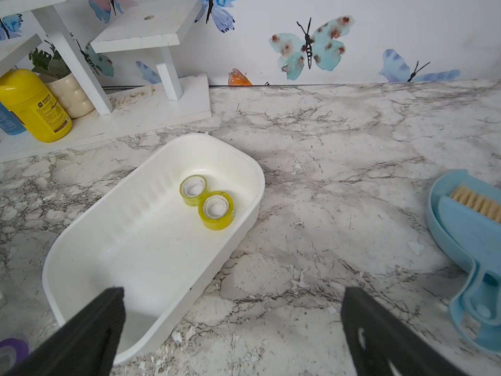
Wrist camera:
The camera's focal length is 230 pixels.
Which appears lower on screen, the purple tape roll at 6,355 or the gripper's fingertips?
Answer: The purple tape roll at 6,355 is lower in the picture.
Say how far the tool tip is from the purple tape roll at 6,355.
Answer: The gap is 315 mm.
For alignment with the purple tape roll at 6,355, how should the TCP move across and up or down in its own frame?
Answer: Move 240 mm to the left and 189 mm down.
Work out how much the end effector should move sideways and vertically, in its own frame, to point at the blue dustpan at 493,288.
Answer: Aligning the claw with the blue dustpan at 493,288 in gripper coordinates takes 237 mm to the right and 90 mm down.
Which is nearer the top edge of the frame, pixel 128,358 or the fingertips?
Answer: The fingertips are closer to the top edge than pixel 128,358.
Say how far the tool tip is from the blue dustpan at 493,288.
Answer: The gap is 265 mm.
